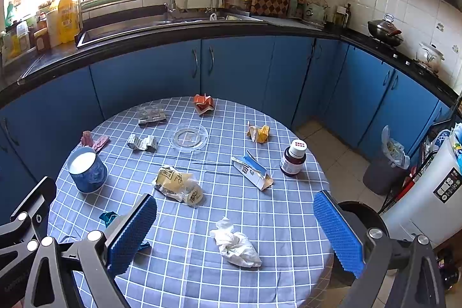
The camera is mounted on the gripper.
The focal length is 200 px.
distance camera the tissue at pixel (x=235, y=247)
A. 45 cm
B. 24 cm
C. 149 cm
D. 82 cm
B. 24 cm
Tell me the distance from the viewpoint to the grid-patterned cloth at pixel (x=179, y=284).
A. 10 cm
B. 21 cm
B. 21 cm
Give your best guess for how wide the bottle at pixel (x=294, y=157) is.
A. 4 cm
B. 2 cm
A. 4 cm
